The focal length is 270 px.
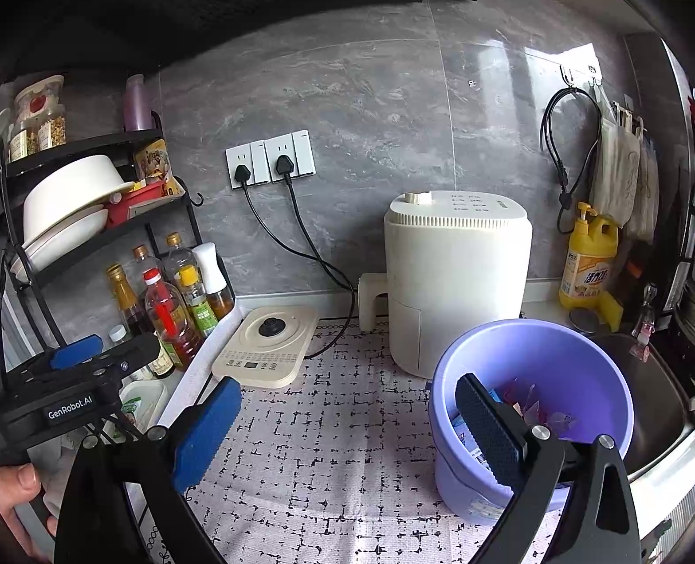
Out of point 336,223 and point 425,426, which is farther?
point 336,223

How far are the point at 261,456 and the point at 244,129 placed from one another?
0.571 meters

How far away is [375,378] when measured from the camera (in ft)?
1.379

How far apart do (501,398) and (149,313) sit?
0.593 meters

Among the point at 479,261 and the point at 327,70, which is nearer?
the point at 479,261

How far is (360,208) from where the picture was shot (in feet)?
1.674

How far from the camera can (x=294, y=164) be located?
47.2 centimetres

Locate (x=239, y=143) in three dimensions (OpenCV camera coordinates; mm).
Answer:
(-214, -280, 465)

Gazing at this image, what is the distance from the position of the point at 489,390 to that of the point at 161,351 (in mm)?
579

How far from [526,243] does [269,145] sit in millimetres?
456

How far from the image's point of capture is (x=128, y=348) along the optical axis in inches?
4.58

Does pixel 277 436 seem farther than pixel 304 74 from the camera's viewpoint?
No

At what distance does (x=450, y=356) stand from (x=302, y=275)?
0.424 m

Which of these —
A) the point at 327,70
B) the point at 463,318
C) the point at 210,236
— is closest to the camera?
the point at 463,318

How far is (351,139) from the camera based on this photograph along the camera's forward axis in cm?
45.1

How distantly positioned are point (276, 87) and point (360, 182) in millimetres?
256

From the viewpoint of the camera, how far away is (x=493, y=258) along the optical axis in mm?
280

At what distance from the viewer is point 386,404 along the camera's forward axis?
37.2cm

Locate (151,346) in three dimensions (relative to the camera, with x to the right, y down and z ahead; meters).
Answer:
(-0.125, 0.039, 0.137)

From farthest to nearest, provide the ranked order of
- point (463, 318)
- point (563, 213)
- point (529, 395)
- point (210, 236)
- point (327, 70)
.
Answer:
point (210, 236) → point (563, 213) → point (327, 70) → point (463, 318) → point (529, 395)

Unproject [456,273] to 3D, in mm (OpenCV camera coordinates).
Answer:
(127, -11, 299)

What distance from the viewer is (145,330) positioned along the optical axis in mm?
423

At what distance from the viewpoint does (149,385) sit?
42.5cm
